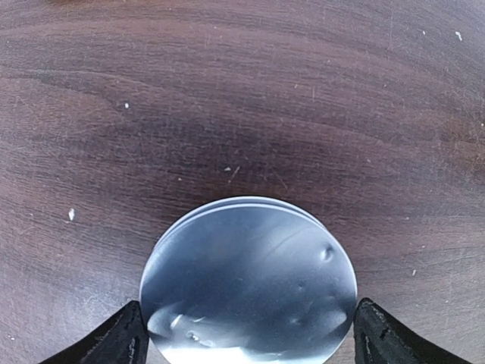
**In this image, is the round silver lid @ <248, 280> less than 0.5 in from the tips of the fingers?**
no

